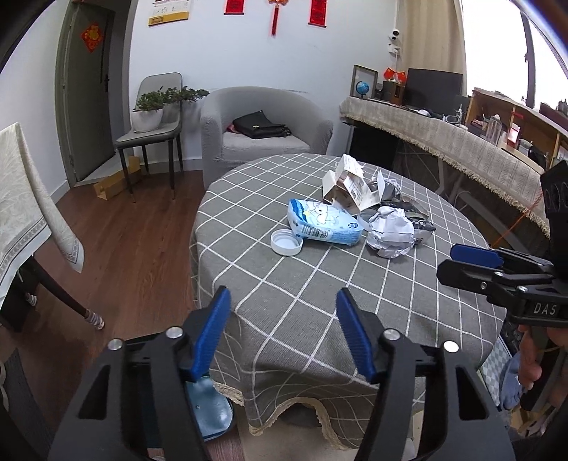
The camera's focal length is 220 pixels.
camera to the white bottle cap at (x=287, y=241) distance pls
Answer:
0.215 metres
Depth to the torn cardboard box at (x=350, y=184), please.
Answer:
0.254 metres
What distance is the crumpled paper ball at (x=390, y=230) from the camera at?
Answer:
0.201 metres
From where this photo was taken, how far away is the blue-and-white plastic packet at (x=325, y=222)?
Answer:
0.231 metres
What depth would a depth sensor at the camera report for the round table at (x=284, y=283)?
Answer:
0.178 metres
